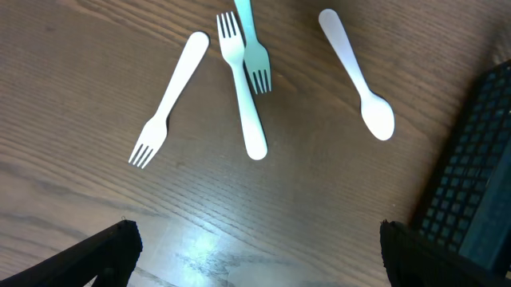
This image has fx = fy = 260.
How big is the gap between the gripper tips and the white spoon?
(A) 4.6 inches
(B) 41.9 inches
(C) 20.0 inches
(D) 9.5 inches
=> (D) 9.5 inches
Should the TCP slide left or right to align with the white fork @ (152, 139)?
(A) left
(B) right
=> (A) left
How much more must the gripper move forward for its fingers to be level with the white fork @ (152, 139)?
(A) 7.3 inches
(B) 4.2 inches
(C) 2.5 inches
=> (A) 7.3 inches
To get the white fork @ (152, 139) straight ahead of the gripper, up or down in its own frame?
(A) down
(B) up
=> (A) down
